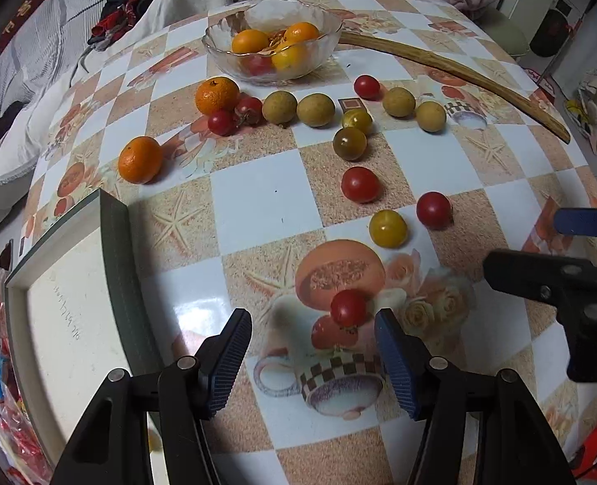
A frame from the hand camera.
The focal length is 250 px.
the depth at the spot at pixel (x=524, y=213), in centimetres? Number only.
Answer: 14.6
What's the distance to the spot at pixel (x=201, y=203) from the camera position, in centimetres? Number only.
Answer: 16.6
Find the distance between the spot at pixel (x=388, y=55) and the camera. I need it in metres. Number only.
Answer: 0.205
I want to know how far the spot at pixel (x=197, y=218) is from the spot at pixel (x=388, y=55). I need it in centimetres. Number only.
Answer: 25.0
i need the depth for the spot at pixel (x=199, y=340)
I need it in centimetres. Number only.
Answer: 13.9
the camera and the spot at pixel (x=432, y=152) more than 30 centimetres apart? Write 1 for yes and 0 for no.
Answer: 0
